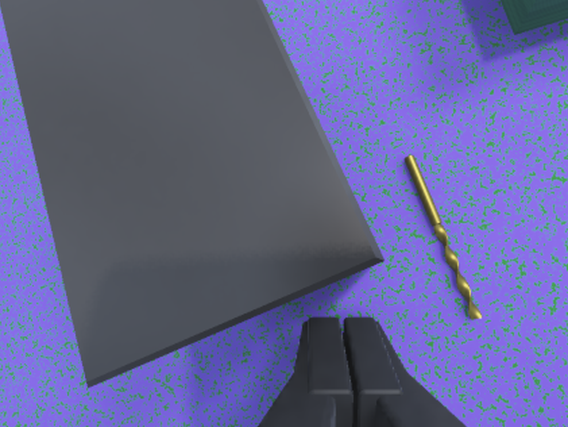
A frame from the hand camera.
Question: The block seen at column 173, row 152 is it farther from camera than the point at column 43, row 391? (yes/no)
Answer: no

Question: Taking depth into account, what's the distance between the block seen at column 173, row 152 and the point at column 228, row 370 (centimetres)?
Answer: 9.0

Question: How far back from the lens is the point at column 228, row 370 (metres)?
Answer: 0.115

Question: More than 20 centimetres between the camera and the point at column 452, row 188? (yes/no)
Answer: no

